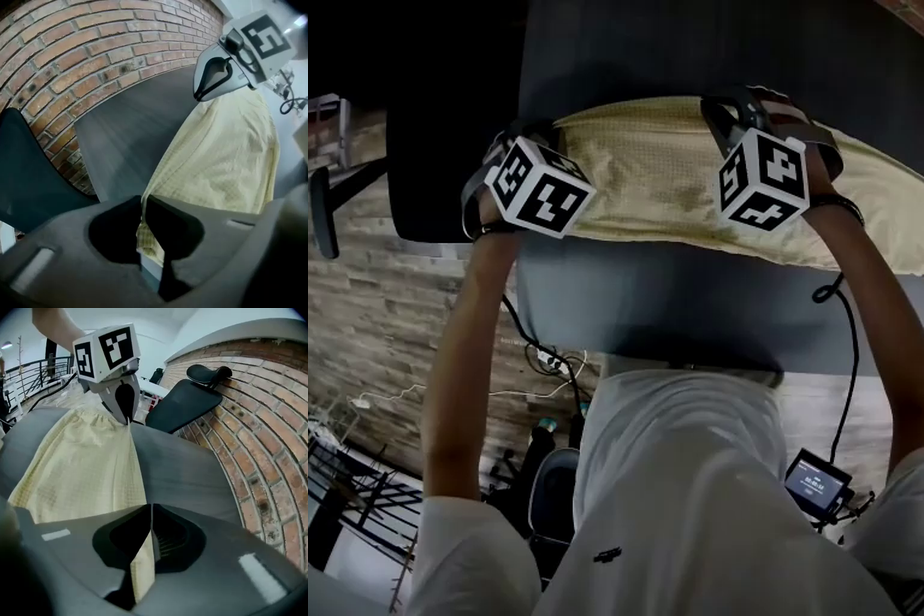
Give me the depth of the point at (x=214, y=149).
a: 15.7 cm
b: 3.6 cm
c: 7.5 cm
a
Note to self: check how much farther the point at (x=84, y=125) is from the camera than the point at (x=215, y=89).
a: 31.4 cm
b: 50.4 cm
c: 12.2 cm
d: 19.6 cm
c
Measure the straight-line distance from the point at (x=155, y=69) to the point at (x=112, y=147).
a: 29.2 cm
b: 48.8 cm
b
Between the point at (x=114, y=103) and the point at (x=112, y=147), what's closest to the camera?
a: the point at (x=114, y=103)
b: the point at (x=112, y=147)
b
